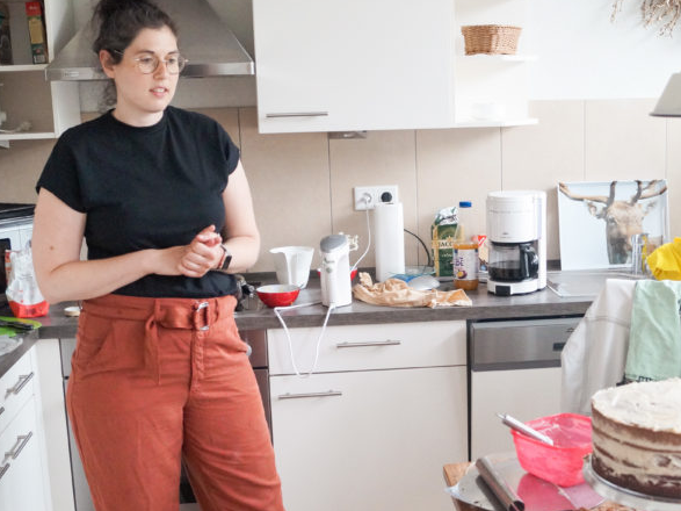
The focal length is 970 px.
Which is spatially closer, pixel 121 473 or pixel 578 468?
pixel 578 468

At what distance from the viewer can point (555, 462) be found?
1.58 m

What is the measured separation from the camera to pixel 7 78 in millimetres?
3161

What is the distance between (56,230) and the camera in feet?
6.89

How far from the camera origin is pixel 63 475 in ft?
9.15

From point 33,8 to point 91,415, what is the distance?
55.5 inches

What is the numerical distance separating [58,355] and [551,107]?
1745mm

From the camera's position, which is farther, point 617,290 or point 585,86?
point 585,86

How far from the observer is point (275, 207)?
3.24 meters

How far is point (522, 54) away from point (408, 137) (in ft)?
1.52

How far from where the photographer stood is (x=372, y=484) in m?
2.83

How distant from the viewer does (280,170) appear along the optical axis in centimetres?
323

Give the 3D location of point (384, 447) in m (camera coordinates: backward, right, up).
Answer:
(-2.81, 0.13, -0.56)

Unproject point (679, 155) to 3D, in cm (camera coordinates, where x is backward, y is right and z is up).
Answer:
(-328, 116, 35)

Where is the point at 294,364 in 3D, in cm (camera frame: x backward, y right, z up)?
(-276, -13, -31)

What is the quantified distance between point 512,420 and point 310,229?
180cm

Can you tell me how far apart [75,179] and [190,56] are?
2.71 ft

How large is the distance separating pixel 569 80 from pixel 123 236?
1.74 metres

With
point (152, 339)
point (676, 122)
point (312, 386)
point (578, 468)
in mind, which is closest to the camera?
point (578, 468)

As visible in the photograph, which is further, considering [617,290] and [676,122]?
[676,122]

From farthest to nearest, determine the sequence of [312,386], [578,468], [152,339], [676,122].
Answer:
[676,122] → [312,386] → [152,339] → [578,468]

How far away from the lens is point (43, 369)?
2.75 m

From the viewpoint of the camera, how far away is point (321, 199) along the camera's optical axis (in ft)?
10.6
